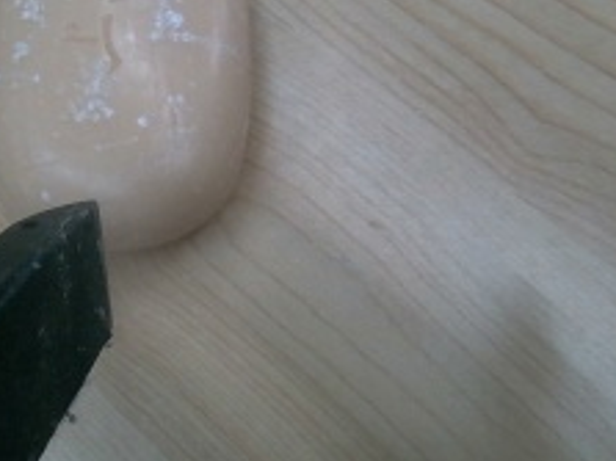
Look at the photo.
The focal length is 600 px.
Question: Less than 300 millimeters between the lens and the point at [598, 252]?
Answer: Yes.

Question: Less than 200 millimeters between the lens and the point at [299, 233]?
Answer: Yes.

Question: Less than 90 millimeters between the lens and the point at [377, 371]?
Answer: No.

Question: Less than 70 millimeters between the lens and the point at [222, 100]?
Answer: No.

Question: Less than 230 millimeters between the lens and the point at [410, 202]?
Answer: Yes.

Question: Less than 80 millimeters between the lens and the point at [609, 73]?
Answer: No.

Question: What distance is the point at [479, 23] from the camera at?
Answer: Approximately 143 millimeters.

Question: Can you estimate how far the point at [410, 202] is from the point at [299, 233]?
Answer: Approximately 26 millimeters.

